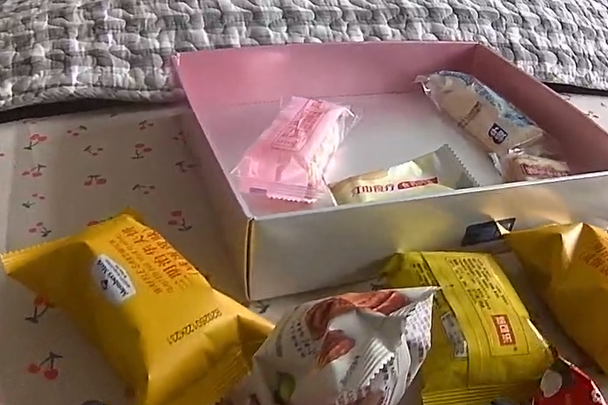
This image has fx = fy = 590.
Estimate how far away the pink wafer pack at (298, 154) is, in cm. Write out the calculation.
Actual size ≈ 4.5 cm
Opposite edges: (256, 140), (330, 166)
Size in the image = √((330 - 256)² + (166 - 140)²) = 78 px
Depth = focal length · actual size / size in the image = 590 · 4.5 / 78 = 34.0 cm
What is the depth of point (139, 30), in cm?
41.3
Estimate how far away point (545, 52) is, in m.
0.485
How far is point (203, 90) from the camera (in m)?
0.395
